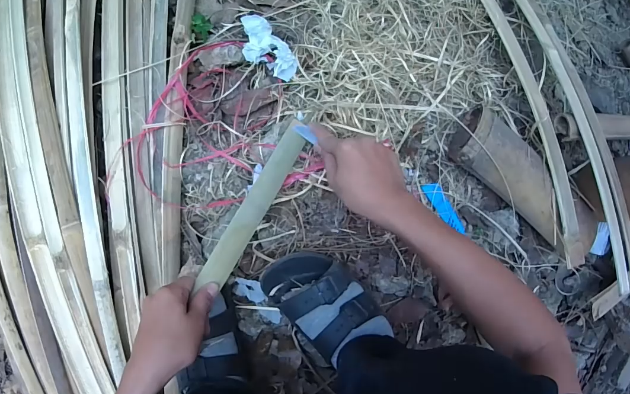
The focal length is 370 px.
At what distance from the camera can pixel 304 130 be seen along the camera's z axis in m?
0.483

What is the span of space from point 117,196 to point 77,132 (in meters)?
0.112

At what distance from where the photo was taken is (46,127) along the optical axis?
41.0cm

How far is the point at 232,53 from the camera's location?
493 mm

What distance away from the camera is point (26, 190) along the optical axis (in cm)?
39.8

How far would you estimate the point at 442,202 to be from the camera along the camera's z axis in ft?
1.660

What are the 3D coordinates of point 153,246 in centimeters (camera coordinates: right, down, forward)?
(-22.3, 6.6, 46.8)

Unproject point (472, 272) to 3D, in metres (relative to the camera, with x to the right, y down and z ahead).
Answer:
(0.161, 0.068, 0.340)

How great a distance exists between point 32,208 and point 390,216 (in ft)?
1.549

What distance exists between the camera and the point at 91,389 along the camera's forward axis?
417mm

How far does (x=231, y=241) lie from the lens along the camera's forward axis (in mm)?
408

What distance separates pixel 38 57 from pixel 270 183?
402 mm

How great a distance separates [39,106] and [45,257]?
224 mm

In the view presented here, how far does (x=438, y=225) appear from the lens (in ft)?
1.203

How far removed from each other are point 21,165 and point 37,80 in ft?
0.432

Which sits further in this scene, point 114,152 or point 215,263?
point 114,152

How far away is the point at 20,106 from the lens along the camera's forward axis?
392 millimetres

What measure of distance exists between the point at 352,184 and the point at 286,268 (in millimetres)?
146

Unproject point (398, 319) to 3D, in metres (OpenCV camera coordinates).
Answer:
(0.130, 0.175, 0.512)

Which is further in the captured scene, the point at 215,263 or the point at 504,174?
the point at 504,174
